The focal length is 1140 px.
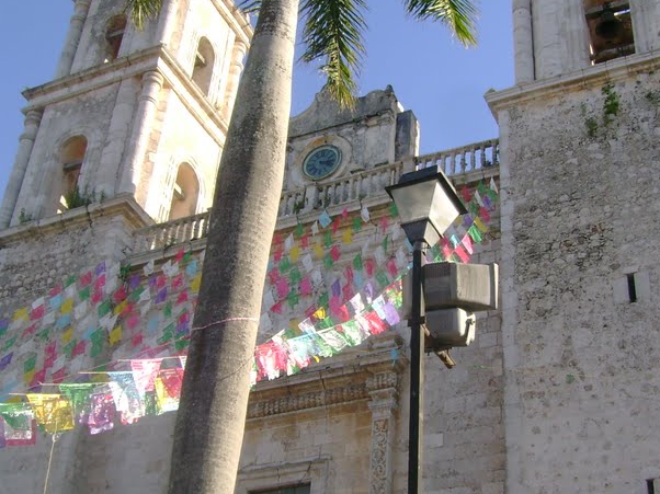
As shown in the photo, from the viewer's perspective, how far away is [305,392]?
13.8 meters

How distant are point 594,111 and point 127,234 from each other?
7.29 metres

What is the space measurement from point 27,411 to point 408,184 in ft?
20.7

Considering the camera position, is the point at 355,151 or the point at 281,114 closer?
the point at 281,114

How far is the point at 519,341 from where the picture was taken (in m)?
12.8

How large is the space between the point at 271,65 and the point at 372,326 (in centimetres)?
455

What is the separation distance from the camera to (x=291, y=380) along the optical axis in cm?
1383

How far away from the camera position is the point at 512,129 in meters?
14.9

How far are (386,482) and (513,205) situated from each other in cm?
385

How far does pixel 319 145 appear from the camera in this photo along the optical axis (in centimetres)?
2164

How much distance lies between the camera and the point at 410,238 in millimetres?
7097

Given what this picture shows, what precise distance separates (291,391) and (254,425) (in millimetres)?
681

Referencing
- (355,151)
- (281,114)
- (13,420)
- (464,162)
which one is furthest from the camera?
(355,151)

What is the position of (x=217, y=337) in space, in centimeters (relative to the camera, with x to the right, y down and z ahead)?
(-75, 61, 766)

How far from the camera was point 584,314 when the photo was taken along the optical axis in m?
12.6

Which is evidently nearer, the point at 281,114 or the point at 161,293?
the point at 281,114

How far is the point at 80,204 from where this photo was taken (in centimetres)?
1808

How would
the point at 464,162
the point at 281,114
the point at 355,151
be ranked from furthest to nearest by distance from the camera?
the point at 355,151 > the point at 464,162 > the point at 281,114

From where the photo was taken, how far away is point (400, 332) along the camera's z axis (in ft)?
45.6

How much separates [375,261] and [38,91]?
9072 mm

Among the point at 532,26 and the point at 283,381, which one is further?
the point at 532,26

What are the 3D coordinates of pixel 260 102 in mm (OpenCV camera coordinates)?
(-547, -1139, 8965)

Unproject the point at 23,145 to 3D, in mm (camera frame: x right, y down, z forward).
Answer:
(-5422, -1805, 20311)
